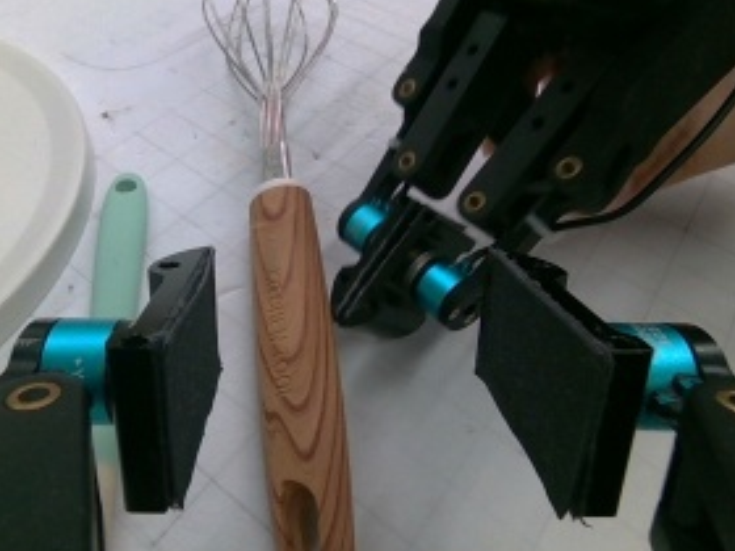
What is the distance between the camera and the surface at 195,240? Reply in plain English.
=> In camera coordinates, the surface at 195,240 has a depth of 190 millimetres.
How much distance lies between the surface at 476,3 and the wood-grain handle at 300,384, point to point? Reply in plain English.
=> The surface at 476,3 and the wood-grain handle at 300,384 sit about 112 millimetres from each other.
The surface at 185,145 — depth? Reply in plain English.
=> From the lens, the surface at 185,145 is about 218 millimetres away.
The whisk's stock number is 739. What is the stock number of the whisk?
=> It is 739.
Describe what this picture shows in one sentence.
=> A robot gripper's two black-padded jaws are open over a whisk on a pale surface, with another utensil and part of a round white object to the left and a second black robot gripper reaching in from the upper right.
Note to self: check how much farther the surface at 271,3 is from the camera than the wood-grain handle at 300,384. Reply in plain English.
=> Depth-wise, the surface at 271,3 exceeds the wood-grain handle at 300,384 by 151 millimetres.
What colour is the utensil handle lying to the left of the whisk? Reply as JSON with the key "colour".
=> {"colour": "mint green"}
